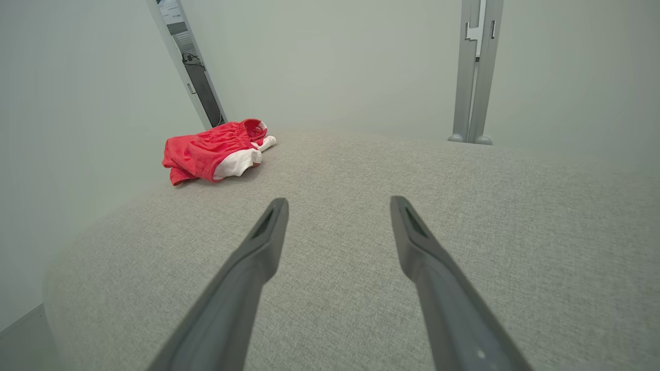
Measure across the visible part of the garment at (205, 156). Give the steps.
Real size ≈ 18.9 cm
Endpoints: (167, 167), (275, 138)
Apparent size = √((275 - 167)² + (167 - 138)²) = 112 px
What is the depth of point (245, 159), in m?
0.374
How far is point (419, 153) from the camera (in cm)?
36.5
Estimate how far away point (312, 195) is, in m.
0.318
